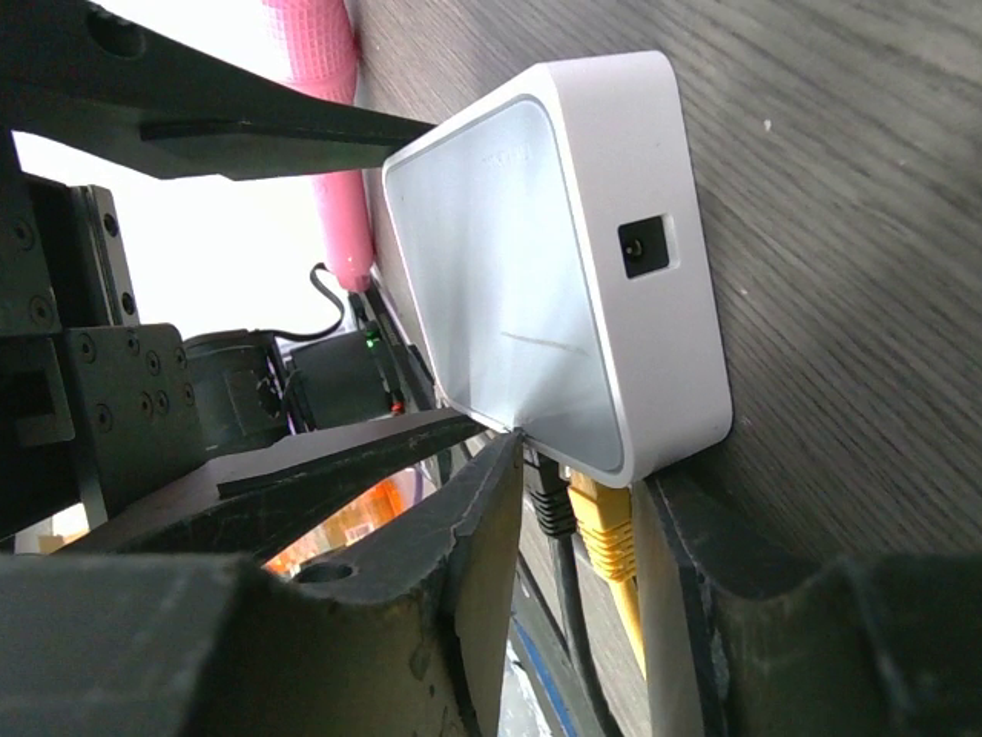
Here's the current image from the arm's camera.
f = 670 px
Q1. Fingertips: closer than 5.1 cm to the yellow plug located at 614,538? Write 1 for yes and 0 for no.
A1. 1

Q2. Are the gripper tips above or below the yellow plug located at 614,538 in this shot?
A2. above

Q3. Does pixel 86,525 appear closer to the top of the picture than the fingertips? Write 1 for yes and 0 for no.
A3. 0

